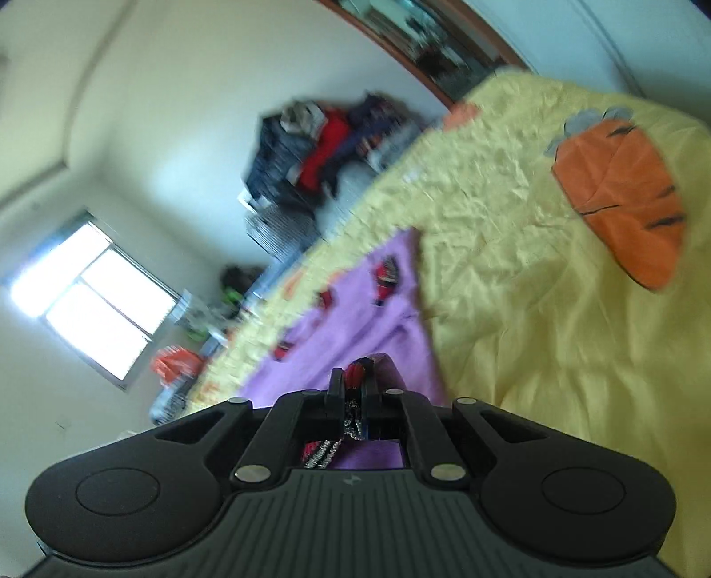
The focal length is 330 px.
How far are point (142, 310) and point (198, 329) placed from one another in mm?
591

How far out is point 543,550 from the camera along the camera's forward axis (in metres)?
0.033

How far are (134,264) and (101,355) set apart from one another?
1.012 meters

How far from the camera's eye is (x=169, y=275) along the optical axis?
2977 mm

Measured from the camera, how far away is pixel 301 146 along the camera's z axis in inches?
76.65

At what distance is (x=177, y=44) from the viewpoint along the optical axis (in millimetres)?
1916

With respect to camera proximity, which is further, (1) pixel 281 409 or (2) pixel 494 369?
(2) pixel 494 369

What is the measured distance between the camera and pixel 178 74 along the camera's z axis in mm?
2105

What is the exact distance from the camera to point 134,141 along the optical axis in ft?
8.294

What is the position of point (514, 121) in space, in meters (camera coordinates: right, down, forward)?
(0.215, -0.238, 0.360)

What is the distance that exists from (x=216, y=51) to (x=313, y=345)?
279.4cm

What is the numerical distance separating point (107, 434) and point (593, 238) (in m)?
2.785

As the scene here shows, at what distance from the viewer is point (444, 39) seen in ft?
10.075

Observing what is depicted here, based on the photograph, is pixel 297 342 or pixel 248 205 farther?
pixel 248 205

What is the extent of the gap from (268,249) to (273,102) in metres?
1.198

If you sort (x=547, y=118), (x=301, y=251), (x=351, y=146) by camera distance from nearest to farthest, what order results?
(x=547, y=118)
(x=301, y=251)
(x=351, y=146)

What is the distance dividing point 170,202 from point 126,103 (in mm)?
1204

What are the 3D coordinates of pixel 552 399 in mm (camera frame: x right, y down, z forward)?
(99, 50, 139)

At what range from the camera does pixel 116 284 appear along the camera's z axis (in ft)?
8.312

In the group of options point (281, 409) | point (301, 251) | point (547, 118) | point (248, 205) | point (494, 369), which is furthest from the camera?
point (248, 205)

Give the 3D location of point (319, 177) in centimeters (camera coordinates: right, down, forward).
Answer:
(-23.0, -83.8, 217.0)

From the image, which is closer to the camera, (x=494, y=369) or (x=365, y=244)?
(x=494, y=369)

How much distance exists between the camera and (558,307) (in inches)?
6.58
